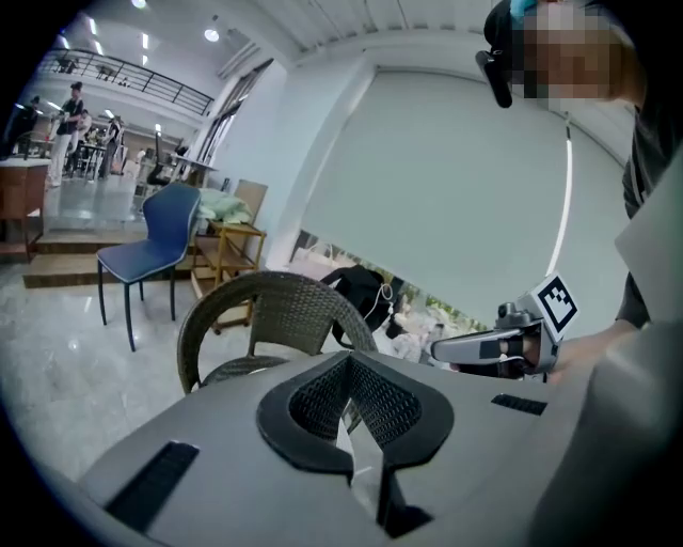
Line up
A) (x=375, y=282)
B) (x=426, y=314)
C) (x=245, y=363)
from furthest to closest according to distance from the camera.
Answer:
(x=426, y=314), (x=375, y=282), (x=245, y=363)

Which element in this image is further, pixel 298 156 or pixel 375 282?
pixel 298 156

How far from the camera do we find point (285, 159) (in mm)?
1099

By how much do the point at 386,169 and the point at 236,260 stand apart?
1163 mm

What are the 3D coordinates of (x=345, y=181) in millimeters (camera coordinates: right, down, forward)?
(3, -665, 1088)

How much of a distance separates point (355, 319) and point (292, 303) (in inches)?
8.71

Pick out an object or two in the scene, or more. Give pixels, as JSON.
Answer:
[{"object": "blue chair", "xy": [148, 240]}, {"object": "wooden shelf", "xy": [237, 237]}]

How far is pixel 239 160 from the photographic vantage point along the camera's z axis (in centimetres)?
145.0

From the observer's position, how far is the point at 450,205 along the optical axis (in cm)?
78.9

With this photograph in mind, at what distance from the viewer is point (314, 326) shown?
0.552 m

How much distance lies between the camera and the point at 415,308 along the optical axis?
1.211m

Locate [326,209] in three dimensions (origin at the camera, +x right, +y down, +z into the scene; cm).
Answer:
(-14.2, -46.8, 116.6)

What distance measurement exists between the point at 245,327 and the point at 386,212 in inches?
47.34

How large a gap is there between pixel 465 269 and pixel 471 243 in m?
0.152

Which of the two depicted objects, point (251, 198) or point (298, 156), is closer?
point (298, 156)

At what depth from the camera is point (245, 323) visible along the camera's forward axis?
96.4 centimetres

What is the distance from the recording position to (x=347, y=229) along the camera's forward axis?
109.5 cm

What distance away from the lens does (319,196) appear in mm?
1190
